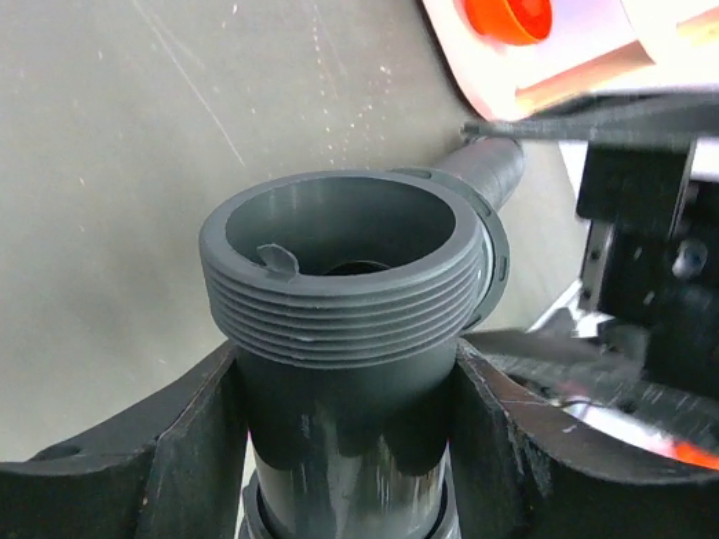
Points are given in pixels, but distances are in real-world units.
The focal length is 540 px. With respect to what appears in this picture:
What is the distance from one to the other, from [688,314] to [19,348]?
1.026 feet

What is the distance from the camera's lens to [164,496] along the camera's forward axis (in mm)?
77

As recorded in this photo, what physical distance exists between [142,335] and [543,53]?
0.589 metres

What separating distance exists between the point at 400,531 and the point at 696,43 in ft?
1.813

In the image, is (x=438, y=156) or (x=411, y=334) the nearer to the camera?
(x=411, y=334)

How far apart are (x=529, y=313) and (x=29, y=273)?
1.685 feet

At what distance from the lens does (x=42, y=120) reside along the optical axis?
289 millimetres

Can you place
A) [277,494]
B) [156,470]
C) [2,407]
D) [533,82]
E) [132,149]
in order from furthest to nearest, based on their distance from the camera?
[533,82], [132,149], [2,407], [277,494], [156,470]

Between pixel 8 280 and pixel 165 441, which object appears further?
pixel 8 280

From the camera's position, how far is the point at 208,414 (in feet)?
0.326

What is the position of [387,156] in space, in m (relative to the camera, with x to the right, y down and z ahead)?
(0.025, -0.102, 0.493)

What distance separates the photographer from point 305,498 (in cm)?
11.7

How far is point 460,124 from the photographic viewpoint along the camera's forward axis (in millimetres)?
588

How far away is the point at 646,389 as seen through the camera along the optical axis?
0.728ft

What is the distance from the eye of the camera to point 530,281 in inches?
25.28

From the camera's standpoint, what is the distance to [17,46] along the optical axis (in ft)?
0.939

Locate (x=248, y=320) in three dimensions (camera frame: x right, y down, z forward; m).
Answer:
(-0.021, 0.009, 0.099)

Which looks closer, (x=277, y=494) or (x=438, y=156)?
(x=277, y=494)

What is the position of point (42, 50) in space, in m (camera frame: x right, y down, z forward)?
(-0.177, -0.122, 0.295)

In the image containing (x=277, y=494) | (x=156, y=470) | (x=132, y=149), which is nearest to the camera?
(x=156, y=470)

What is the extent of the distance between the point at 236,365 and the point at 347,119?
0.373 m

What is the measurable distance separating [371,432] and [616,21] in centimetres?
68.0

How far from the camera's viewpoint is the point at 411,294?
0.311ft
